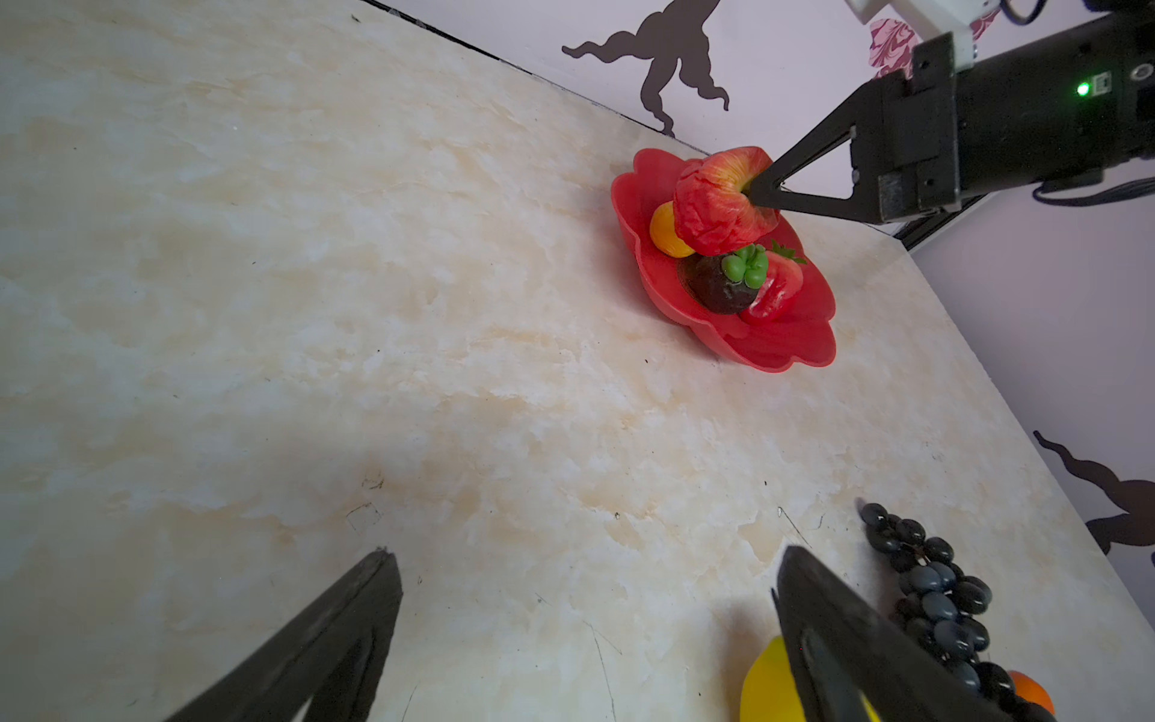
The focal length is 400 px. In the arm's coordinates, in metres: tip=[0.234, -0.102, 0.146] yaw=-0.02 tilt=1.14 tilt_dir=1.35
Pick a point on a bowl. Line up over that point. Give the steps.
Bowl: at (788, 361)
Spot straight below the gripper: (474, 621)
Error right in the picture ≈ 0.217 m
Error up in the picture ≈ 0.168 m
Picture right, in the arm's axes = (cos(yaw), sin(yaw)) = (cos(-0.02), sin(-0.02)) = (1.000, -0.020)
Picture up, in the arm's axes = (-sin(yaw), cos(yaw)) = (0.020, 1.000)
Move = error right × picture right + error up × picture up = 0.217 × (1.000, -0.020) + 0.168 × (0.020, 1.000) = (0.220, 0.164) m
Goal = tip + move = (0.234, -0.102) + (0.220, 0.164) = (0.454, 0.062) m
Distance to move = √(0.220² + 0.164²) = 0.274 m
Already lined up (within 0.02 m)? 0.274 ≥ 0.02, so no
